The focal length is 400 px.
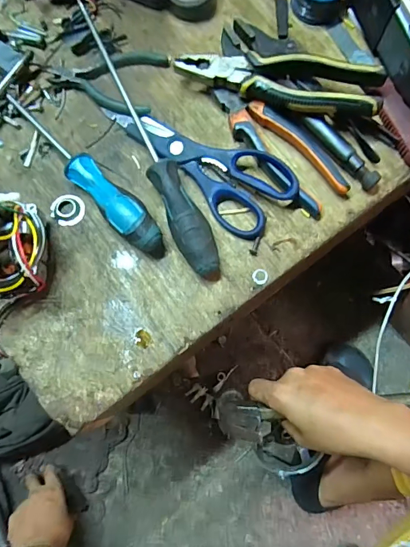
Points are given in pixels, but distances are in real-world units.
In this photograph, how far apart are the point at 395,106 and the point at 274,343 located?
0.406 m

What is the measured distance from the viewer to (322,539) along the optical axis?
23.41 inches

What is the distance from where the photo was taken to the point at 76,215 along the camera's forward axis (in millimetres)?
397

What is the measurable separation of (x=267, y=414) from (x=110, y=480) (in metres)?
0.380

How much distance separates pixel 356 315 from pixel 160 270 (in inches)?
17.06

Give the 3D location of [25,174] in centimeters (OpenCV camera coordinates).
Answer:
(-17.5, -9.6, 41.2)

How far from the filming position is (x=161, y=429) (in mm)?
649

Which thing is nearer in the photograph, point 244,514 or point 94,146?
point 94,146

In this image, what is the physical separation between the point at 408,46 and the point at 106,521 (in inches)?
28.83

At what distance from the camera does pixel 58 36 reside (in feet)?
1.467

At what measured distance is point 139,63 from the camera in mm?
435

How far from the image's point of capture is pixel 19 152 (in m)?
0.414

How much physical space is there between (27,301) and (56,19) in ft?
0.979

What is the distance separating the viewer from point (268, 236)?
15.15 inches

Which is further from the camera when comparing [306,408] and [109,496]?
[109,496]

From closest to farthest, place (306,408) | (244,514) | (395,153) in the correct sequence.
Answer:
(306,408) → (395,153) → (244,514)

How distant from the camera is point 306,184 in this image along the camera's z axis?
0.398m

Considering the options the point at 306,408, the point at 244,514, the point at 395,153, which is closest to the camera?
the point at 306,408

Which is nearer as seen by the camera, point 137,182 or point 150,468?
point 137,182

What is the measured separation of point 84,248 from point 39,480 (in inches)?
15.94

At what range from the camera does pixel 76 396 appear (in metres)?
0.354

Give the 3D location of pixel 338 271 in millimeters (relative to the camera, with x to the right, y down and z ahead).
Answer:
(234, -3, 692)

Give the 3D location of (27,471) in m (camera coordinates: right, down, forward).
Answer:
(-0.275, 0.309, 0.623)
